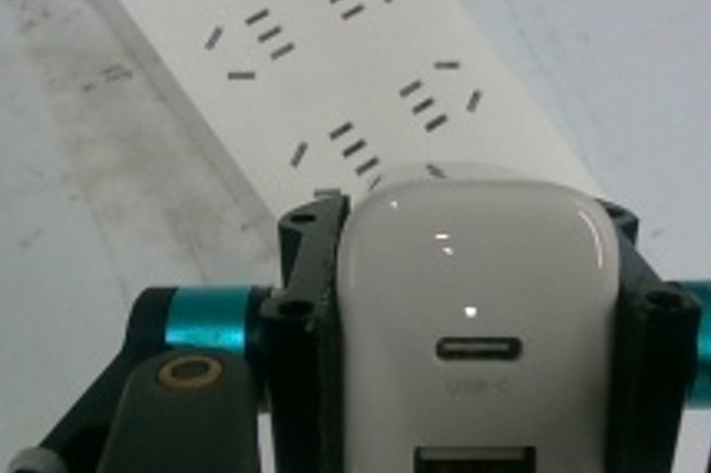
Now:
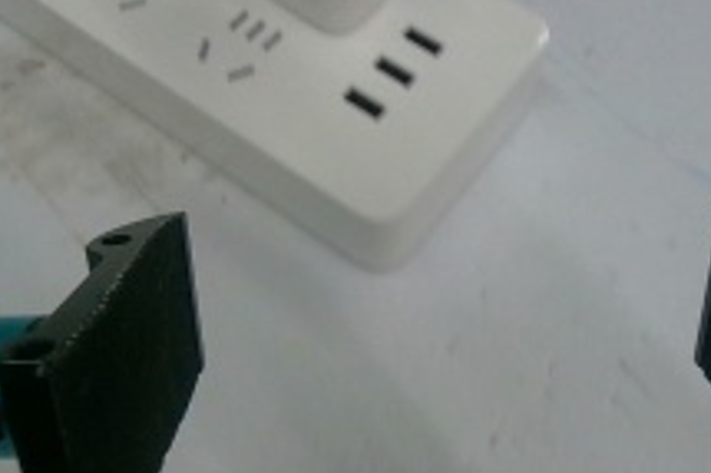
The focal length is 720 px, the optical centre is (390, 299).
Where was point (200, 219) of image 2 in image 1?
hidden
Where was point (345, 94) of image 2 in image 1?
hidden
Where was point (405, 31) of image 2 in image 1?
hidden
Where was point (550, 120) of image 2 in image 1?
hidden
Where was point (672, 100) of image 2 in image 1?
out of view
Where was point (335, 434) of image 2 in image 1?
out of view
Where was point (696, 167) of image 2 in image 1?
hidden
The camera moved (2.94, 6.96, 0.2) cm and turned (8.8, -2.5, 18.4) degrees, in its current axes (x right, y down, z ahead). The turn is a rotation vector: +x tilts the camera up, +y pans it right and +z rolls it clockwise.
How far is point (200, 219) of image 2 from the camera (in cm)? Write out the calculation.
Match in image 1: hidden, so can't triangulate
Estimated depth: about 21.6 cm
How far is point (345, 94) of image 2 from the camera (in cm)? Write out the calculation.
Match in image 1: hidden, so can't triangulate
Estimated depth: about 19.8 cm
